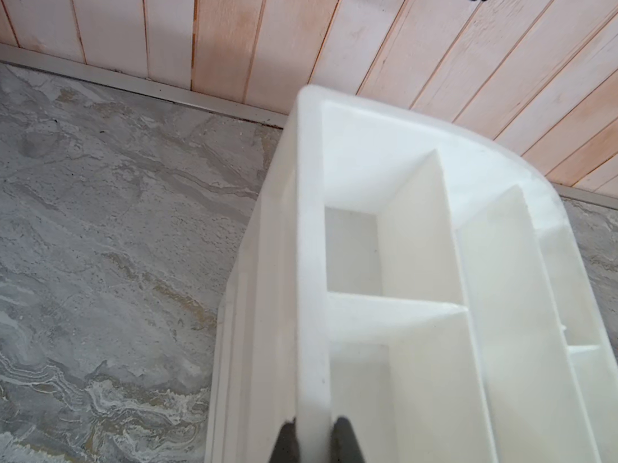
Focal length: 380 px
how should u move the fingers to reach the white organizer at <428, 239> (side, height, depth)
Answer in cm. Reply in plain English.
=> Looks like 5.3 cm to the right, 0.1 cm up and 9.3 cm forward.
